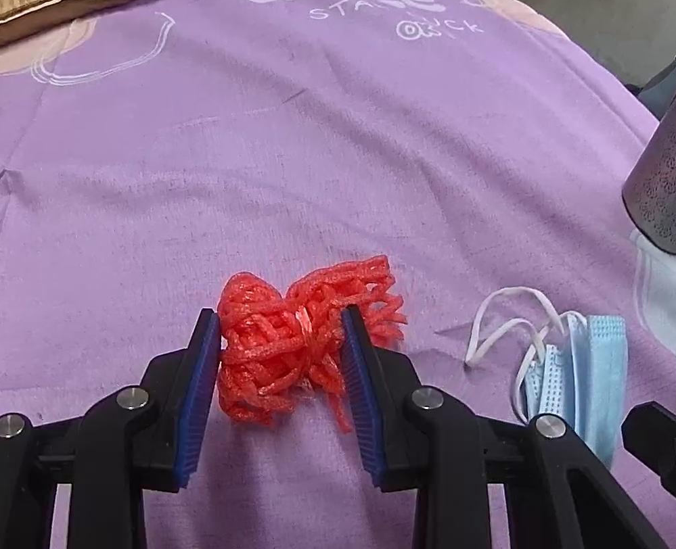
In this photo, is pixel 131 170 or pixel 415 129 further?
pixel 415 129

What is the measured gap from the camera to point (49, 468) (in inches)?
2.44

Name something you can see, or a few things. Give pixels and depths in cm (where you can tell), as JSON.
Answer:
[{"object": "crumpled red foam net", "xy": [294, 343]}, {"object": "purple bedsheet", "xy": [213, 159], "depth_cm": 21.3}]

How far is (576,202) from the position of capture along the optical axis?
226 mm

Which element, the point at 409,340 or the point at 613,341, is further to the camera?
the point at 409,340

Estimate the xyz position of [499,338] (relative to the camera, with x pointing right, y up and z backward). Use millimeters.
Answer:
(71, -29, -173)

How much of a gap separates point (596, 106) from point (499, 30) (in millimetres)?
140

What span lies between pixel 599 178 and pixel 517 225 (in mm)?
106

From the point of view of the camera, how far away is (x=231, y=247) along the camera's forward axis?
0.184 meters

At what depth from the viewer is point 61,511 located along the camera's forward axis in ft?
0.363

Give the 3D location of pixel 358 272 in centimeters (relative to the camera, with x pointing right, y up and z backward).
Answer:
(0.8, 0.1, -14.9)

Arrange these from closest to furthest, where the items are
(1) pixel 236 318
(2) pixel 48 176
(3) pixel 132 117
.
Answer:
(1) pixel 236 318, (2) pixel 48 176, (3) pixel 132 117

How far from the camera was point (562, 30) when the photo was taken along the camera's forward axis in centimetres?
101.7

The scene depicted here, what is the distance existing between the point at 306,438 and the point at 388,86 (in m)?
0.231

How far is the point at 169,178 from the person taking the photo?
201 mm

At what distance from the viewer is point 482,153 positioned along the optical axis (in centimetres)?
23.5

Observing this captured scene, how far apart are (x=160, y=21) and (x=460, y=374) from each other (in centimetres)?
37.6

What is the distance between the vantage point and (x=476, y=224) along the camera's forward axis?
204 mm
